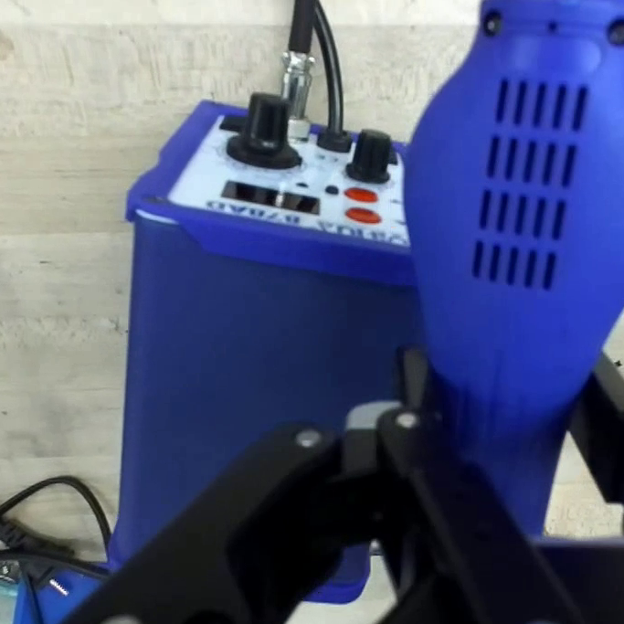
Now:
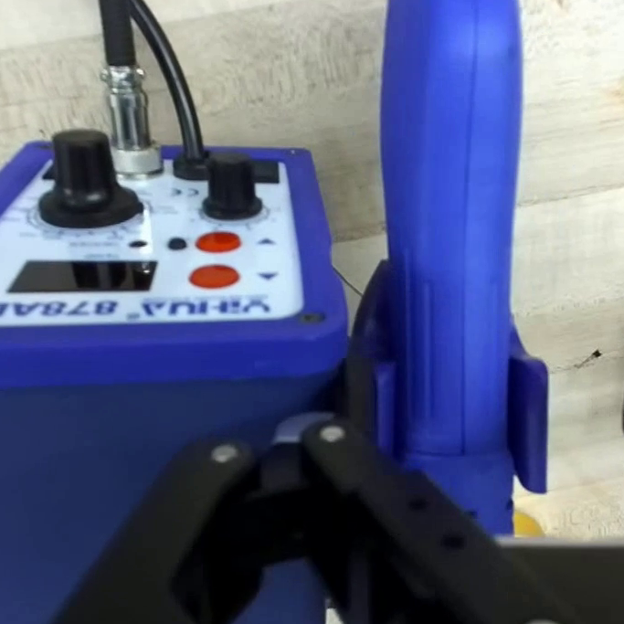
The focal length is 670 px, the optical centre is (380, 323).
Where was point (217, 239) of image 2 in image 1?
[360, 193]
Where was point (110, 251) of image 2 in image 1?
[284, 185]
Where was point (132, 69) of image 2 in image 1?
[306, 56]
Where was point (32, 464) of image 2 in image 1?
[224, 319]
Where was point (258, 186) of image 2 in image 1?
[388, 162]
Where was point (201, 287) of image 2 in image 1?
[355, 220]
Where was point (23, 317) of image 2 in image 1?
[239, 213]
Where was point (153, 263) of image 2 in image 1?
[317, 199]
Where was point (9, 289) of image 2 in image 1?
[221, 194]
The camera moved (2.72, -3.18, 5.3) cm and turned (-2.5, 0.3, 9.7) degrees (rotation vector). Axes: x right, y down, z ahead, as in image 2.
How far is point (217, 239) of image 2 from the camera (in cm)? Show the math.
Same point in image 1: (360, 193)
Lens distortion: small
Corrected for the turn = (360, 193) rotated by (2.5, -0.3, -9.7) degrees = (332, 168)
Disparity in x = 332 − 217 = 115 px
Pixels from centre = 332 − 380 = -48 px
Depth = (focal length × move right − pixels from centre × move ahead) ÷ disparity = (670 × 2.72 − (-48) × 5.3) ÷ 115 = (1822.4 − (-254.4)) ÷ 115 = 2076.8 ÷ 115 = 18.1 cm
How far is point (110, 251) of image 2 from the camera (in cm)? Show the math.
Same point in image 1: (284, 185)
Lens distortion: small
Corrected for the turn = (284, 185) rotated by (2.5, -0.3, -9.7) degrees = (255, 173)
Disparity in x = 255 − 110 = 145 px
Pixels from centre = 255 − 380 = -125 px
Depth = (focal length × move right − pixels from centre × move ahead) ÷ disparity = (670 × 2.72 − (-125) × 5.3) ÷ 145 = (1822.4 − (-662.5)) ÷ 145 = 2484.9 ÷ 145 = 17.1 cm
